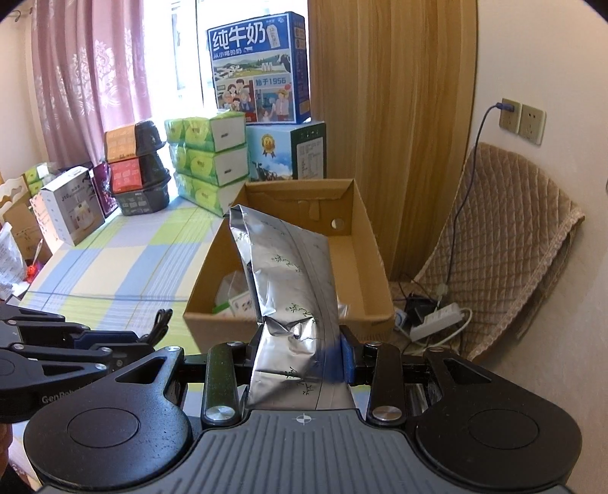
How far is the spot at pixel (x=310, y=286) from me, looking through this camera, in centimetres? 12.4 centimetres
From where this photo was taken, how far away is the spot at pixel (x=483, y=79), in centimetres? 58.1 centimetres
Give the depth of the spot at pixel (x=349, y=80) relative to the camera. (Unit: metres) 0.639 metres
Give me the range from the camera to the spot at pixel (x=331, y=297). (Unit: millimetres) 129 millimetres
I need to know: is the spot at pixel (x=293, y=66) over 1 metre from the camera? No
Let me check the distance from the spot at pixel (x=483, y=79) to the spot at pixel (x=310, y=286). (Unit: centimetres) 88.7 centimetres
